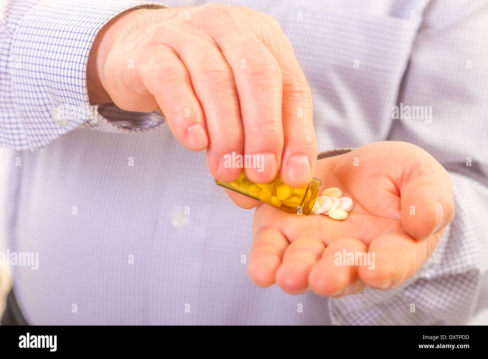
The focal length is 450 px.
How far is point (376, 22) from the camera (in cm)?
30.4
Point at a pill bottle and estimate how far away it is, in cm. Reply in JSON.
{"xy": [277, 193], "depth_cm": 21.6}
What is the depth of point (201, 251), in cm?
30.1
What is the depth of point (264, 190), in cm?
21.6
